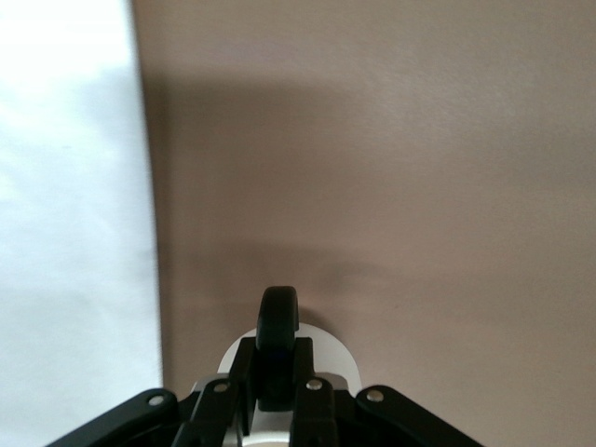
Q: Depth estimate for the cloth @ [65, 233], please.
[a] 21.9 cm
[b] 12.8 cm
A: [a] 21.9 cm
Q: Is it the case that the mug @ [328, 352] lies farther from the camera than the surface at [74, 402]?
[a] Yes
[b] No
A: [b] No
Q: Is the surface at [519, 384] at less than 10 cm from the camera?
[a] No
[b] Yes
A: [a] No
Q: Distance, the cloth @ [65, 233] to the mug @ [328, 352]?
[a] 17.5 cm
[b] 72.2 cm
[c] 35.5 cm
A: [a] 17.5 cm
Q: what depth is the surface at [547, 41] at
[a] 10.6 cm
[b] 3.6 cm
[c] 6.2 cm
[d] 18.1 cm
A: [d] 18.1 cm
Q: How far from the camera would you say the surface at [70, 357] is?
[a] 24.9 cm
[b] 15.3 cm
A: [a] 24.9 cm
